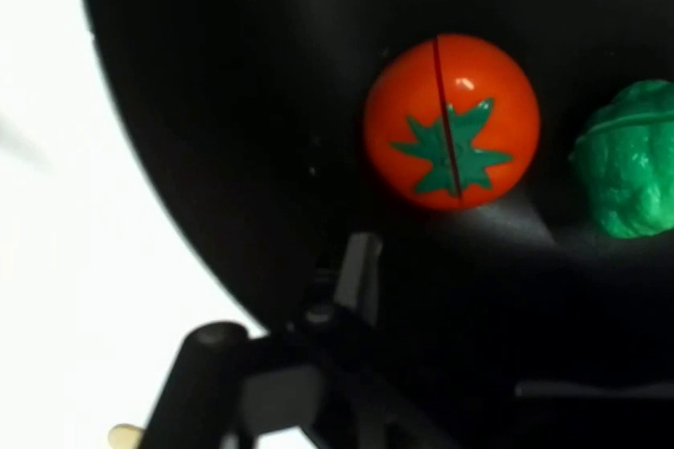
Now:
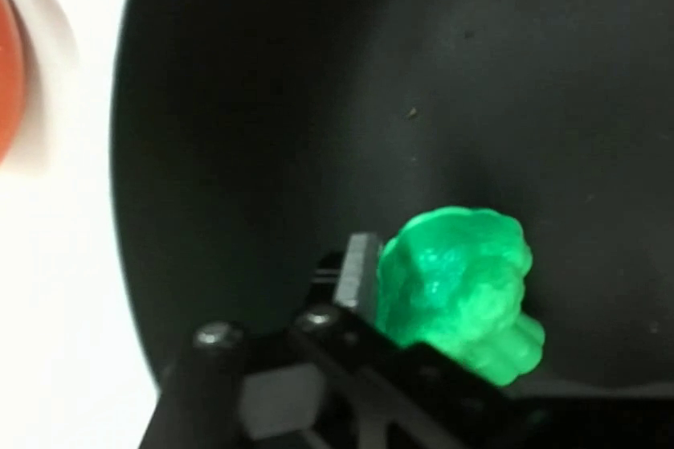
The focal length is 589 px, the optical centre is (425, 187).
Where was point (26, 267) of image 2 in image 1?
out of view
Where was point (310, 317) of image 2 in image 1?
on the gripper
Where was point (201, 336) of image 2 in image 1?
on the gripper
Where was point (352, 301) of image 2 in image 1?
on the gripper
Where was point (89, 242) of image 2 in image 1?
out of view
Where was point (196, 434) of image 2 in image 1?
on the gripper
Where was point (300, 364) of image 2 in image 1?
on the gripper
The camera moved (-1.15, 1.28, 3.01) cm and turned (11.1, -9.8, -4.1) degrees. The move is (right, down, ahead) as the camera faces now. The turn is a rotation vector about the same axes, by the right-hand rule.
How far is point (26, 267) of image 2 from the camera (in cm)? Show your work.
In image 1: out of view, so can't triangulate
Depth by eye ≈ 28.7 cm
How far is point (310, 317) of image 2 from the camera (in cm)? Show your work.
In image 1: it moves with the camera, so can't triangulate
Depth by eye ≈ 11.3 cm
